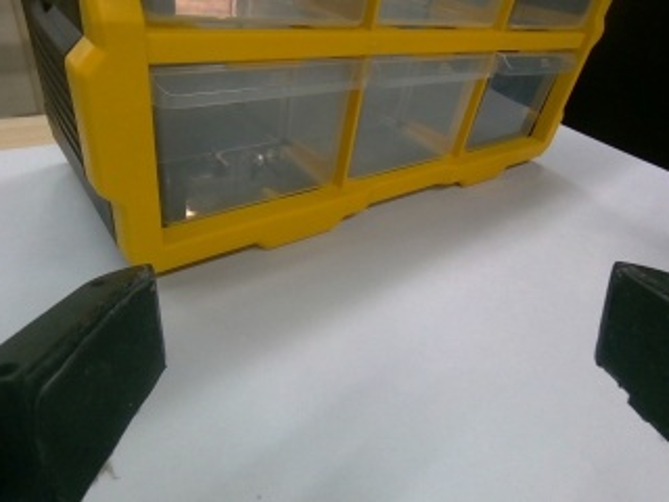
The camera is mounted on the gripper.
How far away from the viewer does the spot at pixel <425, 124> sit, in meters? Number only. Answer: 0.321
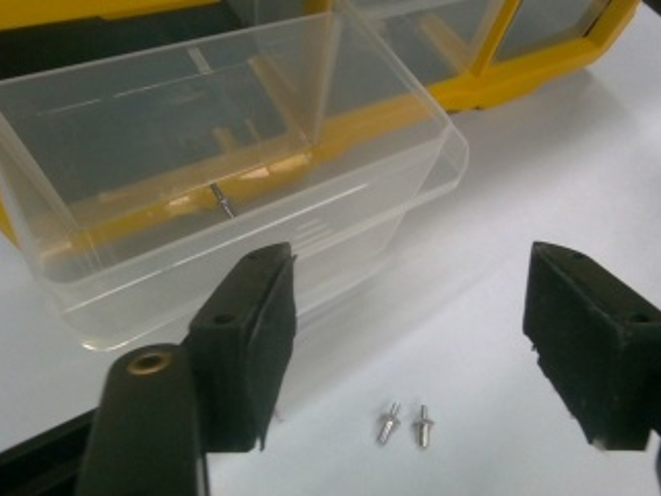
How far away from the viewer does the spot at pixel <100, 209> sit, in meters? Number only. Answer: 0.189
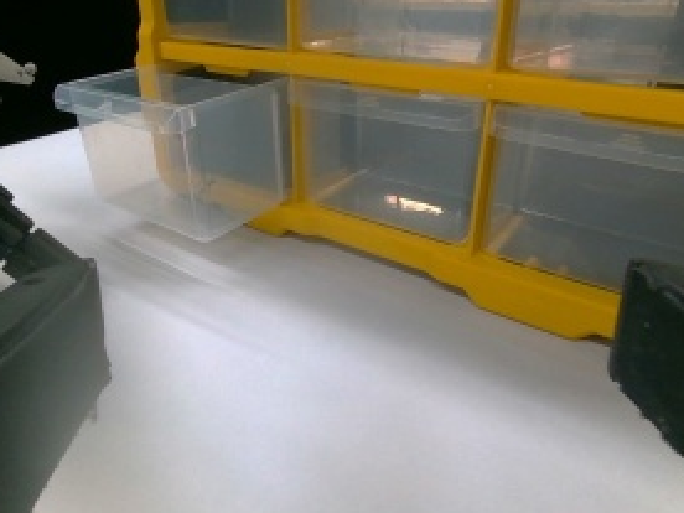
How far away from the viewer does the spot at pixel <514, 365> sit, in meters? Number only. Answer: 0.251
